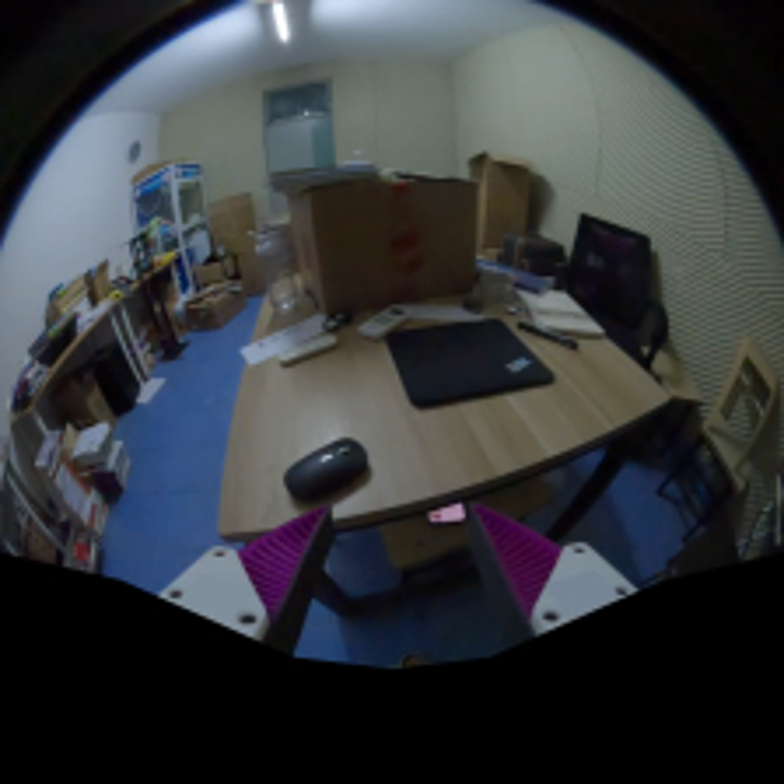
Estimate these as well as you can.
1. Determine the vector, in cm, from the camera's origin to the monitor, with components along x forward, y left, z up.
119.4, -115.3, 58.7
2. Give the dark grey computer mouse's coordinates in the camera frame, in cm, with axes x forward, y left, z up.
32.7, 7.2, -8.0
